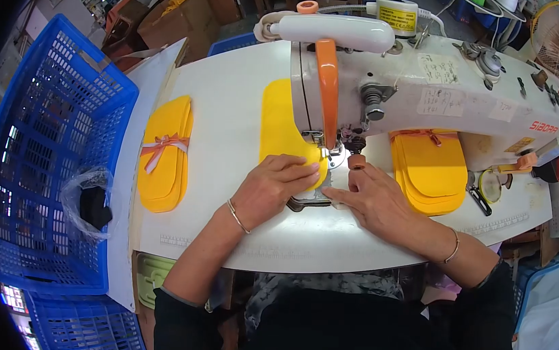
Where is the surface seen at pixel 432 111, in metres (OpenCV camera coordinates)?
(0.132, -0.056, 0.140)

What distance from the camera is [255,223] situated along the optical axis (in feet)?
0.956

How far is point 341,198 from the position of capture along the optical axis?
0.284 meters

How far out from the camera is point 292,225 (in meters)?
0.322

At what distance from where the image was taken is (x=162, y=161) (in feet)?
1.255

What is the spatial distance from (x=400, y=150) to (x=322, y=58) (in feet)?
0.827

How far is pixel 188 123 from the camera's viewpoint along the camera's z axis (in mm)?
429

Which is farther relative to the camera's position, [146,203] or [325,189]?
[146,203]

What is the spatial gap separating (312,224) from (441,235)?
19.8cm

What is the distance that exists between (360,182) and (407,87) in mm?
165

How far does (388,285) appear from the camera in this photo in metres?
0.382

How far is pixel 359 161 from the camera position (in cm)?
20.3

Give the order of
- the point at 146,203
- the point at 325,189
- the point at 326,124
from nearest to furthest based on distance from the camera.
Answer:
the point at 326,124 < the point at 325,189 < the point at 146,203

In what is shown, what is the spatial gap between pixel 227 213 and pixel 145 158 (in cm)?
26.8

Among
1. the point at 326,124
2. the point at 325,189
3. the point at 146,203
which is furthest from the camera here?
the point at 146,203

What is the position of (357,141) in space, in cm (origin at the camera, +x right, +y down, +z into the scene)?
(8.1, -3.5, 20.6)

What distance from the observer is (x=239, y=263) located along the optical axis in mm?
326

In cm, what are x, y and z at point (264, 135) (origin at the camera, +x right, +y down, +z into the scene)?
(-2.7, -7.0, 37.0)

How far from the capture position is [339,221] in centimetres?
30.8

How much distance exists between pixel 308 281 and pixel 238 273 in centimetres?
26.1

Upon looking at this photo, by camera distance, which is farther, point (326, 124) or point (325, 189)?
point (325, 189)

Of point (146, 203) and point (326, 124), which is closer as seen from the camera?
point (326, 124)

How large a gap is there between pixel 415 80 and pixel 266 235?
0.962 ft
